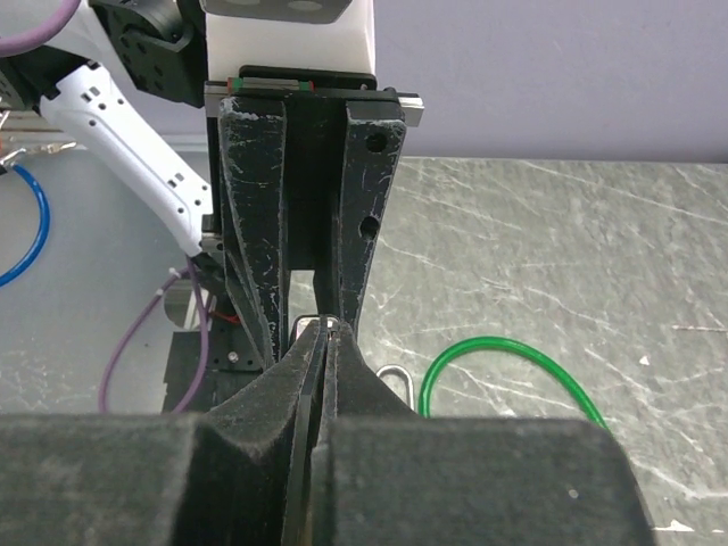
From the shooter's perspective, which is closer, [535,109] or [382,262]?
[382,262]

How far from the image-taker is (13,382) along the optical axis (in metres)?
0.561

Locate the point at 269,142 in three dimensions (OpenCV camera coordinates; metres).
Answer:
(-0.031, -0.043, 0.161)

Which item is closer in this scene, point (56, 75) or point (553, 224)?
point (56, 75)

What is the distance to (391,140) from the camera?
0.171m

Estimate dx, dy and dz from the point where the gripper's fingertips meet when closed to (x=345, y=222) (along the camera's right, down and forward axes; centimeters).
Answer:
(0.4, -3.7, 3.3)

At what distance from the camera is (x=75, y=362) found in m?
0.575

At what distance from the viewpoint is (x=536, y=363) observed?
59.2 centimetres

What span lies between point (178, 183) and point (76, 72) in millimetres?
126

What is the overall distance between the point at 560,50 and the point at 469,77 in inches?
4.67

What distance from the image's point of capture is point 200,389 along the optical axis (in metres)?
0.561

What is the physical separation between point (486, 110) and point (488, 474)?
764mm

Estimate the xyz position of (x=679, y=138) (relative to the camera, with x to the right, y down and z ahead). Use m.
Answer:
(0.489, -0.209, 0.775)

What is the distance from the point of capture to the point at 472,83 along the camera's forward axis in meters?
0.691

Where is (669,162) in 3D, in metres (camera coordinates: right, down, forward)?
(0.470, -0.171, 0.769)

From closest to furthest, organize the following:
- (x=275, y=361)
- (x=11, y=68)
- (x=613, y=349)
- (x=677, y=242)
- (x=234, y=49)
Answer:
(x=234, y=49)
(x=275, y=361)
(x=11, y=68)
(x=613, y=349)
(x=677, y=242)

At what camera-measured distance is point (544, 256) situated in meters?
0.673

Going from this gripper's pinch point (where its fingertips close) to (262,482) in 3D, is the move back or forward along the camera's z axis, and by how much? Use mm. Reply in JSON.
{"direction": "back", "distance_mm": 101}

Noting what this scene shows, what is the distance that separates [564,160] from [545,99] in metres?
0.106

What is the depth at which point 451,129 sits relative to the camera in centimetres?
76.1

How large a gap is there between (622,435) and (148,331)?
56.3 cm

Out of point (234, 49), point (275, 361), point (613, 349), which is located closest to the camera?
point (234, 49)

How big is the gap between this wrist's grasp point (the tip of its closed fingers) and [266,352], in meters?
0.051

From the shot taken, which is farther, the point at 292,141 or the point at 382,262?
the point at 382,262

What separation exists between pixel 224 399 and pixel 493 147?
555mm

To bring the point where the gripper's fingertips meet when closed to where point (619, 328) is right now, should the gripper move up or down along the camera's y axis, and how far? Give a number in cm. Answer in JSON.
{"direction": "down", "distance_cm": 5.0}

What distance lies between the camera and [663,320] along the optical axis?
24.63 inches
